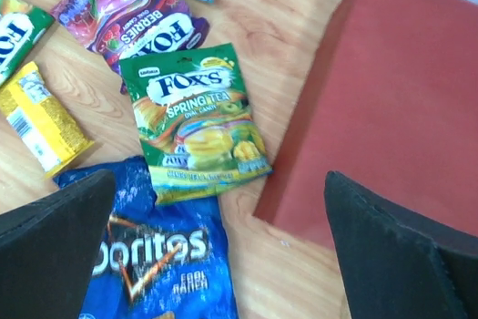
**Question:** If the photo were flipped horizontally, which side would the purple packet @ column 127, row 15 be on, left or right?
1. left
2. right
**Answer:** 2

**Question:** If the image is rotated 180 degrees, which side of the purple packet @ column 127, row 15 does the green packet @ column 202, row 144 end up on: left or right?
1. left
2. right
**Answer:** 1

